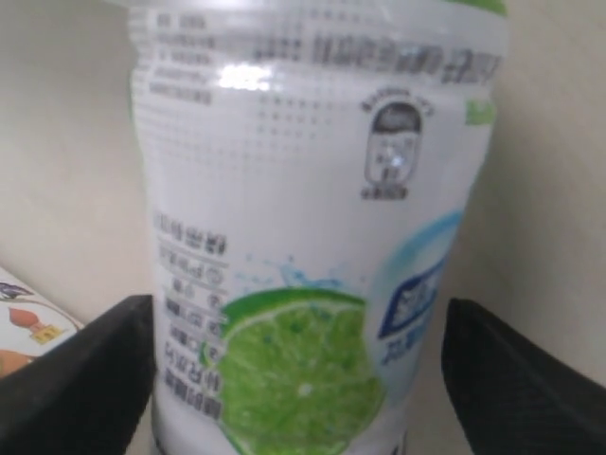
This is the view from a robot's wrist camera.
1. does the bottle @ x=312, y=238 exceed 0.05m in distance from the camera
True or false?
true
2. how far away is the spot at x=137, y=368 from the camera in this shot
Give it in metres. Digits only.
0.107
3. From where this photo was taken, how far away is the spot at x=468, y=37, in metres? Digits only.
0.065
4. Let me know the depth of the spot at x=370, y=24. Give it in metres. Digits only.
0.060
